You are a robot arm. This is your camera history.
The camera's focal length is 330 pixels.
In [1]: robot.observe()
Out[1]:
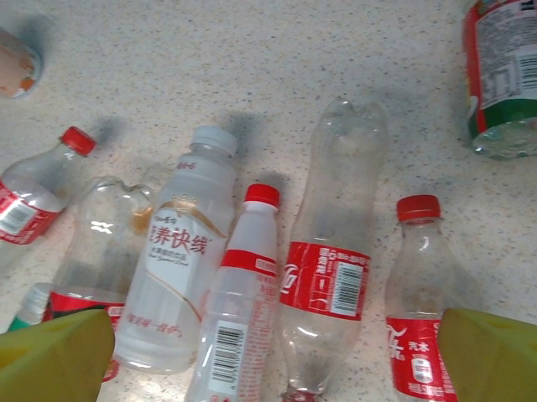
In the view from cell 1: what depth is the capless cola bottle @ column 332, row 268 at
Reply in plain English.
219mm from the camera.
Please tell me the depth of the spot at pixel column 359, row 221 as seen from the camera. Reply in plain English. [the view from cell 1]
The spot at pixel column 359, row 221 sits about 251mm away.
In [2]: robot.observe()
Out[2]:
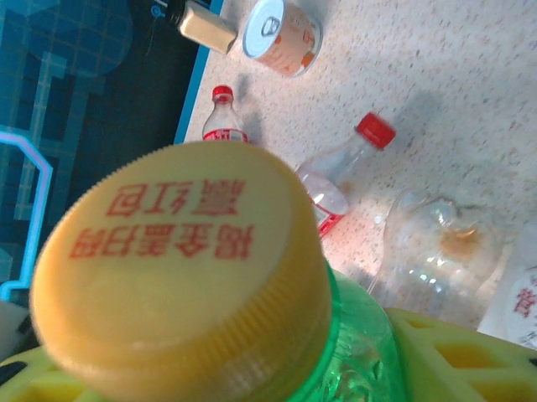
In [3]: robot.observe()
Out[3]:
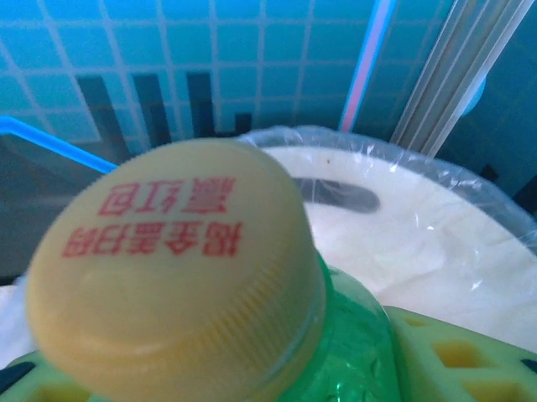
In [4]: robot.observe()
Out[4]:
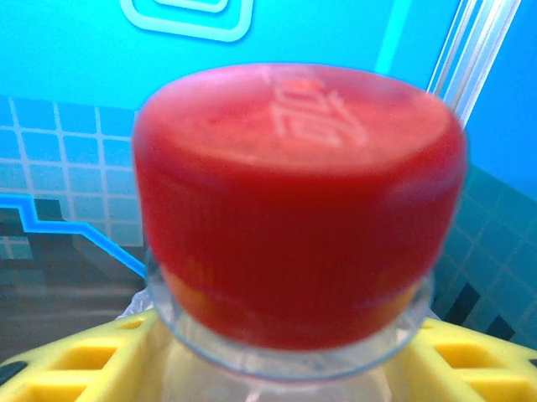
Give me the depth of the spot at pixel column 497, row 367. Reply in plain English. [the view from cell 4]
Depth: 60mm.
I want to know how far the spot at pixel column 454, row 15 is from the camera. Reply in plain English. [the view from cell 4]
Roughly 323mm.
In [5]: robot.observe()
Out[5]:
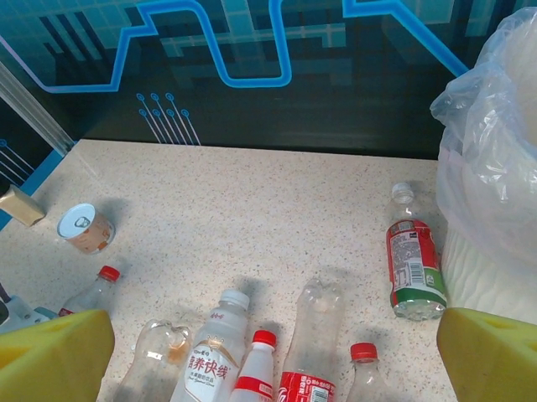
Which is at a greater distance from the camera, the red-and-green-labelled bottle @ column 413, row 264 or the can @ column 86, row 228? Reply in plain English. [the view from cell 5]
The can sits farther back.
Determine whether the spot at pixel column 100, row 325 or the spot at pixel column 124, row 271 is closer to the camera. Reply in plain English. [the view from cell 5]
The spot at pixel column 100, row 325.
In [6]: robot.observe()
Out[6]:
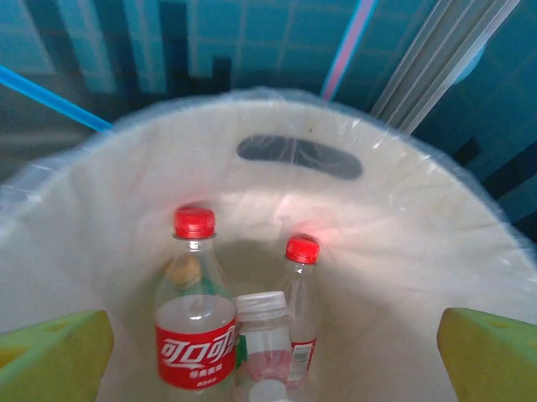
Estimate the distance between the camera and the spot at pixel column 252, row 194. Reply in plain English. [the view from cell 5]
That's 611mm.
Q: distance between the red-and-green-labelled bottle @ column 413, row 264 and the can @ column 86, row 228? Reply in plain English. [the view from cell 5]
About 524mm, straight-line.
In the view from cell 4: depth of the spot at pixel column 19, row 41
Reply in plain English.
Around 287mm.
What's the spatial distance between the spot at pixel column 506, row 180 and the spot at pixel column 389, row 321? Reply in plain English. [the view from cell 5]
Roughly 281mm in a straight line.
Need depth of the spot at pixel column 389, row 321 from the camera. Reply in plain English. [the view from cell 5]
426mm or so.
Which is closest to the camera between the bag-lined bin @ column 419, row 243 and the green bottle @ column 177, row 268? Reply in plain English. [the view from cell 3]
It looks like the green bottle is nearer.
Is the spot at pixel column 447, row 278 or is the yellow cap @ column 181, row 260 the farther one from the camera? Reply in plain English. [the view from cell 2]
Farther: the spot at pixel column 447, row 278
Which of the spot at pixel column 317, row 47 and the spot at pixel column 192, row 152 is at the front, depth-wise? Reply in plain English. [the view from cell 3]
Should be the spot at pixel column 192, row 152.
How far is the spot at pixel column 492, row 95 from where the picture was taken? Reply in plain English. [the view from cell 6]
Depth: 262mm.
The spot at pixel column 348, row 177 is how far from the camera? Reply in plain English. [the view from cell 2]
Approximately 325mm.
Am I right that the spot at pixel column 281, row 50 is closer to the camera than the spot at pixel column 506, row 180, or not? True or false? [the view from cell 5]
False.
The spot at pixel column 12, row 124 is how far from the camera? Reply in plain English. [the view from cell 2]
Close to 535mm.
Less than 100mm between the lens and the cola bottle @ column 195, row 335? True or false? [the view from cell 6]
False.
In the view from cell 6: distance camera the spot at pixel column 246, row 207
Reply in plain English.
Approximately 276mm.
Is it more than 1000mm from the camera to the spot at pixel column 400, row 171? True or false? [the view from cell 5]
False.
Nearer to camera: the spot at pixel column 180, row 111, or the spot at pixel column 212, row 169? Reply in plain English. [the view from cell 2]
The closer one is the spot at pixel column 212, row 169.
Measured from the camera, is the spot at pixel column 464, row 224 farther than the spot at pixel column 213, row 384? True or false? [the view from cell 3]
True.
